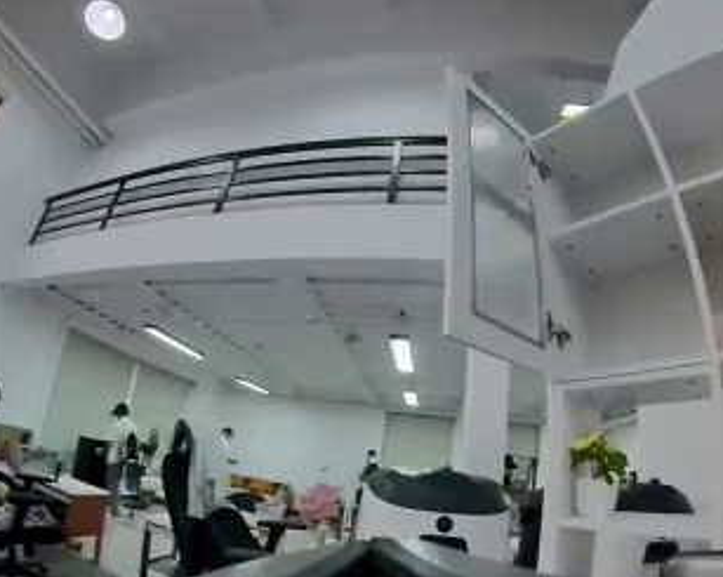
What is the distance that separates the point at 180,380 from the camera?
5.60m

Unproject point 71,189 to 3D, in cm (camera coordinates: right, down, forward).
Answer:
(-360.1, -141.6, 386.3)

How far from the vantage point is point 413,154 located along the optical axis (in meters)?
3.04

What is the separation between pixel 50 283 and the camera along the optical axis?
3.31 meters

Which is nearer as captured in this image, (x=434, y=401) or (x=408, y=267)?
(x=408, y=267)

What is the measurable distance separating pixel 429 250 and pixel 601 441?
1882 millimetres

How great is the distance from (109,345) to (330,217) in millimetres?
4288

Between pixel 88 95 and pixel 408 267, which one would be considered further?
pixel 88 95

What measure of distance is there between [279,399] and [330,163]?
432.4cm

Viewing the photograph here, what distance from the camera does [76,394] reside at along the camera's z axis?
158.88 inches

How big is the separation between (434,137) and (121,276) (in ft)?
10.24

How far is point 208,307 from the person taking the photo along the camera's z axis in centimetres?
389.9

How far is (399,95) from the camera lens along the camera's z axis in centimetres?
349.1

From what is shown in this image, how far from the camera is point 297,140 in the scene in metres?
3.37

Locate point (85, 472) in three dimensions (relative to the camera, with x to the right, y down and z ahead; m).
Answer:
(-3.698, 2.230, 3.588)

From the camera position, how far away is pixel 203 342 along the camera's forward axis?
15.653 ft

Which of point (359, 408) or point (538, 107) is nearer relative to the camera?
point (538, 107)

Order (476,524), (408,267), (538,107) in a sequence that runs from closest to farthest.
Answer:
(476,524), (408,267), (538,107)

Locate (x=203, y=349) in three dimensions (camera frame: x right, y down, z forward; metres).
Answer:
(-2.307, 0.828, 4.903)

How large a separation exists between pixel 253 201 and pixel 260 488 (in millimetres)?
4789

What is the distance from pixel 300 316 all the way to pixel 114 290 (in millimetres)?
2270

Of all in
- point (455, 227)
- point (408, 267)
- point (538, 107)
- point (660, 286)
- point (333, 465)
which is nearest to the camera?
point (455, 227)

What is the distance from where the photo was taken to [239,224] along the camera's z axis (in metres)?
2.78
